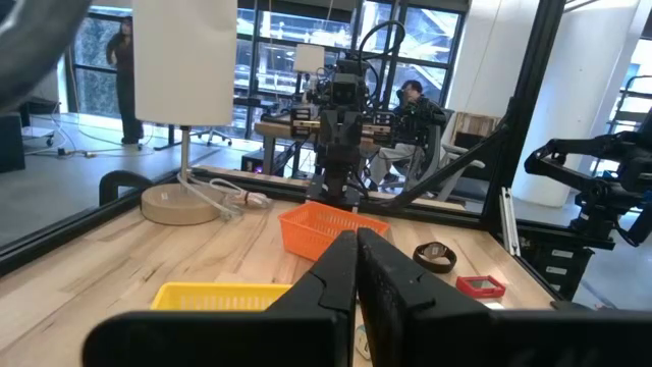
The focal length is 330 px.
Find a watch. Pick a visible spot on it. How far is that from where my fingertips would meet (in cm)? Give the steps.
Where the fingertips would meet: at (358, 244), depth ≈ 11.0 cm
Watch: at (431, 251), depth ≈ 56.3 cm
Forward = object depth − fingertip depth = 56.3 − 11.0 = 45.3 cm
Right of the fingertips ≈ 16.7 cm
Down from the fingertips ≈ 9.1 cm
Total distance = √(forward² + right² + down²) = √(45.3² + 16.7² + 9.1²) = 49.1 cm
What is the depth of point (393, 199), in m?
0.761
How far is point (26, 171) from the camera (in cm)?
303.5
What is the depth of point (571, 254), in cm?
73.7
